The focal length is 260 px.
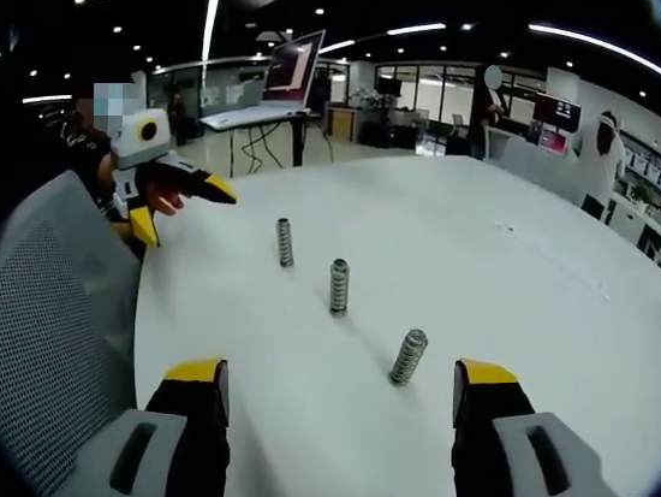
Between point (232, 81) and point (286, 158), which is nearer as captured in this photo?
point (286, 158)

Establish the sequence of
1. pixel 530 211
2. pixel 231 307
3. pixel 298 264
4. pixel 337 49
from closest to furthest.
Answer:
pixel 231 307
pixel 298 264
pixel 530 211
pixel 337 49

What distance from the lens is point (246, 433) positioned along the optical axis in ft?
0.441

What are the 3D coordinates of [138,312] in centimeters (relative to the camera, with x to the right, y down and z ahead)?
(-21.6, 7.0, 22.1)

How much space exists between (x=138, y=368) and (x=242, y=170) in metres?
2.758

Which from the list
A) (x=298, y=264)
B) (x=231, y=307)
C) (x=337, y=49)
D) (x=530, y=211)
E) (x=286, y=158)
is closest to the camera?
(x=231, y=307)

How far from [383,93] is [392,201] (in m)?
4.884

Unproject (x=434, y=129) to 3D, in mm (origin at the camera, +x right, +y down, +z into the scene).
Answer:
(2137, -2465, 4540)

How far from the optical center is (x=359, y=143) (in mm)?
4414

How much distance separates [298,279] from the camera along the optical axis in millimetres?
281

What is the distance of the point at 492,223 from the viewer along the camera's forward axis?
431 millimetres

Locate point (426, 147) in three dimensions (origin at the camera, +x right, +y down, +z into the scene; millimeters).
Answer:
(1791, -1906, 4293)

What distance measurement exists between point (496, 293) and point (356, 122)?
4679mm

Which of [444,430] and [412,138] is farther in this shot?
[412,138]

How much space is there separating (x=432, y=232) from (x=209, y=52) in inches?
254.21

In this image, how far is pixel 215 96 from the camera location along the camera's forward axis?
4649 millimetres

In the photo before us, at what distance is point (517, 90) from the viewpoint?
3165mm

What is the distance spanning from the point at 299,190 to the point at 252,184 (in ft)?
0.403

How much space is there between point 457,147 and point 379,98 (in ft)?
6.118

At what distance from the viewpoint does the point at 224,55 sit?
13.888 ft

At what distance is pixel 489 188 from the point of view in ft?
2.087

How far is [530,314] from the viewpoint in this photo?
0.738 feet
